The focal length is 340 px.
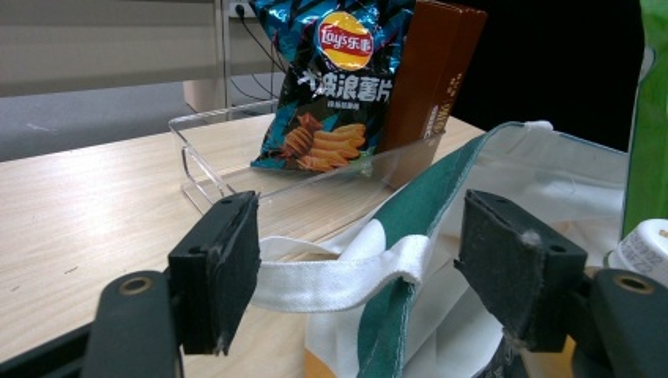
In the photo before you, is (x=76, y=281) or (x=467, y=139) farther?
(x=467, y=139)

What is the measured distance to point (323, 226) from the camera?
0.345m

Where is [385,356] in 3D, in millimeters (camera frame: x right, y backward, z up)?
(19, -127, -62)

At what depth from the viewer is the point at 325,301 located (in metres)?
0.156

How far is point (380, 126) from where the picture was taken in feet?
1.227

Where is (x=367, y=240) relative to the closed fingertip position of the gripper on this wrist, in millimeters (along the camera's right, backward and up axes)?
(10, -83, -22)

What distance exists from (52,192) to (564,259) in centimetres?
42.4

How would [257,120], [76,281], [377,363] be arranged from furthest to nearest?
[257,120], [76,281], [377,363]

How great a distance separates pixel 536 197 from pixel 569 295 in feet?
0.762

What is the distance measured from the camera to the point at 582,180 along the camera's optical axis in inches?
10.61

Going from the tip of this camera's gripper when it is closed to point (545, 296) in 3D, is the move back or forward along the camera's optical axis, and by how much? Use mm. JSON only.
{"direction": "back", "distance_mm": 45}

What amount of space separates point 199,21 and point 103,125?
805mm

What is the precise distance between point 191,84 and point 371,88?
1879 mm

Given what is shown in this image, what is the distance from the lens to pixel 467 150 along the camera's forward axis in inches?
7.79

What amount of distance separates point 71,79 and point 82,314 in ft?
4.629

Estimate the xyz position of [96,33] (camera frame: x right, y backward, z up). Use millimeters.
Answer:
(-875, -1251, 575)

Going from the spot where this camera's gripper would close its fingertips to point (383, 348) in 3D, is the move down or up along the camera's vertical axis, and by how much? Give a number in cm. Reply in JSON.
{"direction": "down", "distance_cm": 5.3}

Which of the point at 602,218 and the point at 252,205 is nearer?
the point at 252,205

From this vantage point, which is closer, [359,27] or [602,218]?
[602,218]

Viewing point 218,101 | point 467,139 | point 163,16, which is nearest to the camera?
point 467,139

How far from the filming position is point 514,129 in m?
0.232

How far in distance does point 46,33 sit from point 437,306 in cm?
153.1

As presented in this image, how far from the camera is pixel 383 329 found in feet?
0.437

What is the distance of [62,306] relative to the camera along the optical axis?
0.240 metres

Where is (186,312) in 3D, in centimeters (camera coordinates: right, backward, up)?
(-2.9, -6.8, -2.5)

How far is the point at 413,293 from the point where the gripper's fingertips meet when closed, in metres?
0.045

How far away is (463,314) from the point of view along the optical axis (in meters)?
0.264
